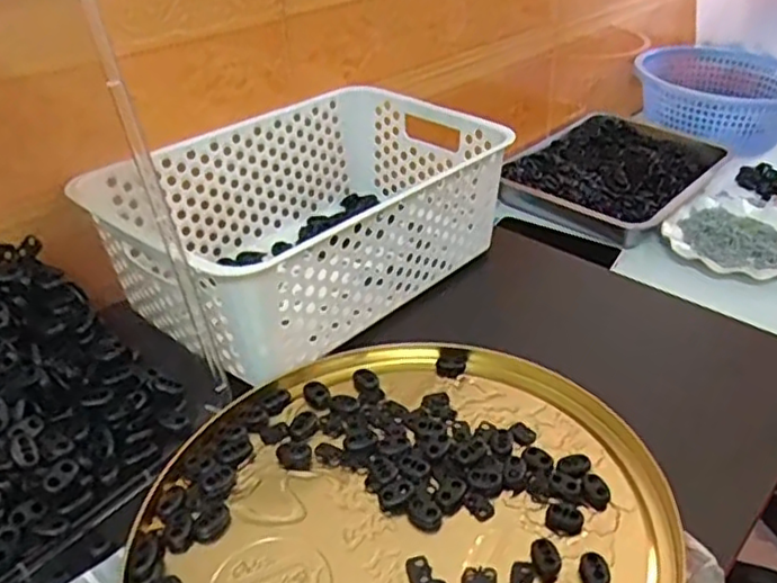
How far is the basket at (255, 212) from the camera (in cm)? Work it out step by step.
Opposite edges: (111, 265), (514, 133)
Real size ~ 35.1 cm
Apparent size = sqrt((514 - 111)**2 + (265 - 133)**2) = 424 px
Focal length ~ 730 px
Depth = focal length * real size / apparent size = 730 * 35.1 / 424 = 60.4 cm
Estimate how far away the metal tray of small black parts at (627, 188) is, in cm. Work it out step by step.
Opposite edges: (499, 199), (728, 152)
Real size ~ 32.6 cm
Apparent size = sqrt((728 - 499)**2 + (199 - 152)**2) = 234 px
Depth = focal length * real size / apparent size = 730 * 32.6 / 234 = 101.7 cm
